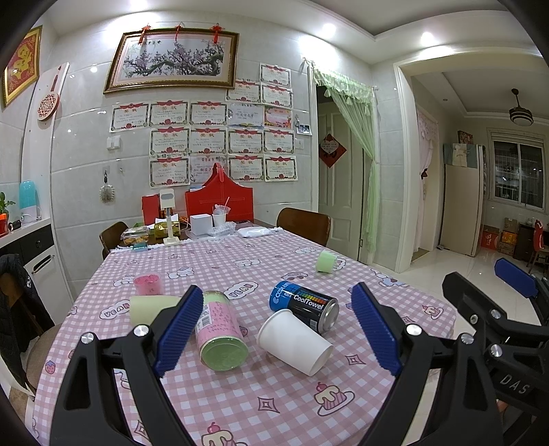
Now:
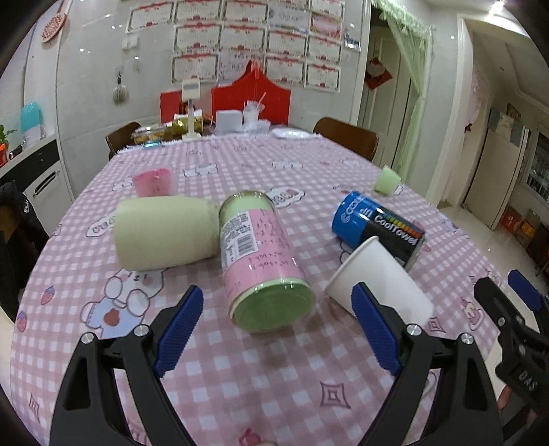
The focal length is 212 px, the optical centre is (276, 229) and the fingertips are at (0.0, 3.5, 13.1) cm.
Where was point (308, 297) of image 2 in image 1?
[243, 347]
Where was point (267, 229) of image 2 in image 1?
[218, 312]
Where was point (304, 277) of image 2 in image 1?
[246, 339]
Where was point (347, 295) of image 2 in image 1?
[270, 347]
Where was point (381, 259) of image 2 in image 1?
[286, 322]
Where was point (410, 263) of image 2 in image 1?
[321, 322]
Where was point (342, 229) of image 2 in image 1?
[275, 307]
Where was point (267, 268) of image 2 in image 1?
[215, 331]
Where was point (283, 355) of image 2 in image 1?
[235, 383]
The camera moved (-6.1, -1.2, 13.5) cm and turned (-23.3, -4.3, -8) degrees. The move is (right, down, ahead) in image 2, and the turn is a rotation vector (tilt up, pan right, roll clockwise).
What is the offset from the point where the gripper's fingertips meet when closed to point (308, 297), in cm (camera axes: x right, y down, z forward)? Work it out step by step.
In image 1: (243, 347)
Lens distortion: too large to triangulate
Depth by eye: about 14.5 cm
Right of the camera: about 2.3 cm
Down from the camera: about 4.9 cm
From the fingertips = (right, down, depth) - fingertips = (2.3, 4.9, 14.5) - (0.0, 3.5, 13.1) = (2.3, 1.4, 1.4) cm
Is that point where the fingertips would close? maybe
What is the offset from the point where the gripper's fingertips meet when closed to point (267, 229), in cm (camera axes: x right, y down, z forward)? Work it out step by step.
In image 1: (218, 312)
Lens distortion: too large to triangulate
Depth by eye: about 17.6 cm
Right of the camera = (x - centre x) * depth / focal length = (267 - 276) * 17.6 / 212 = -0.7 cm
Down from the camera = (y - centre y) * depth / focal length = (229 - 229) * 17.6 / 212 = 0.0 cm
From the fingertips = (right, down, depth) - fingertips = (-0.7, 0.0, 17.6) - (0.0, 3.5, 13.1) = (-0.7, -3.5, 4.5) cm
Is that point where the fingertips would close? no
